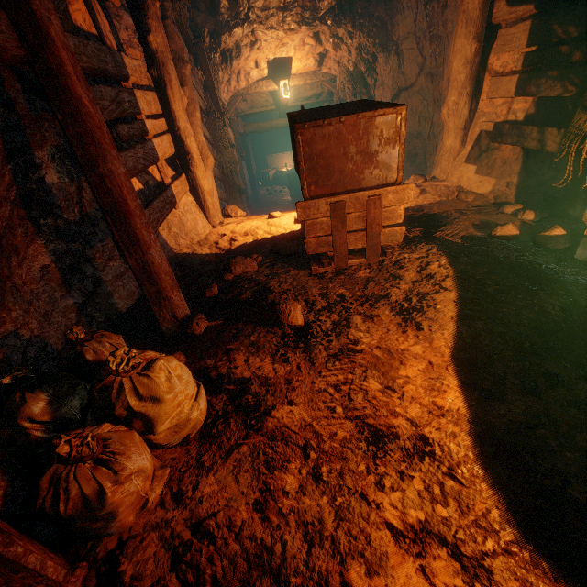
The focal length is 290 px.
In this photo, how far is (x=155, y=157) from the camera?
135 inches

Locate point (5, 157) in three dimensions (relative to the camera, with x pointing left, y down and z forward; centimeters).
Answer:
(207, -98, 211)

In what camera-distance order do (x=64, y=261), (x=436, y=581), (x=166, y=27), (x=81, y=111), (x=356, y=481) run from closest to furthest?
(x=436, y=581) < (x=356, y=481) < (x=81, y=111) < (x=64, y=261) < (x=166, y=27)

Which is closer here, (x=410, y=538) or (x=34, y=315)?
(x=410, y=538)

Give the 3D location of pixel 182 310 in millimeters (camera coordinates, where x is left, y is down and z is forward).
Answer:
(1071, 163, 2820)

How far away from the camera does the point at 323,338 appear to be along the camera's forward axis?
8.05 ft

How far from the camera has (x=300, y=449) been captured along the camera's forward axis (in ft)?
5.97

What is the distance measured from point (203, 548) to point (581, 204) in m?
5.03

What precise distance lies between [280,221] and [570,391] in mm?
3897

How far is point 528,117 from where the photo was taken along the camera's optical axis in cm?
379

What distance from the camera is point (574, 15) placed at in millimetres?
2857

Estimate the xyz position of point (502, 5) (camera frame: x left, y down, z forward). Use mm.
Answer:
(-2565, -3534, 3607)

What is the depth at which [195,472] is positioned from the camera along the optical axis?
1736 millimetres

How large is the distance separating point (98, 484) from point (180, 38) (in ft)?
19.3

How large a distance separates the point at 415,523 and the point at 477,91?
5.42 meters

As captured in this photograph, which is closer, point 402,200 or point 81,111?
point 81,111

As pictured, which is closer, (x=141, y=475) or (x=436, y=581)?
(x=436, y=581)

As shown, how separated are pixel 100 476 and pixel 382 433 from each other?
150cm

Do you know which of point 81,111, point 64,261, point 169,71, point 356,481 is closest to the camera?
point 356,481

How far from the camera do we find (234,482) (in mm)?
1677

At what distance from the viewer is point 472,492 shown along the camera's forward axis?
1.53 metres

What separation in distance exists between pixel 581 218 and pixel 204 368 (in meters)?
4.69

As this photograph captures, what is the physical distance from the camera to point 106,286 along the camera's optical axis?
315 centimetres
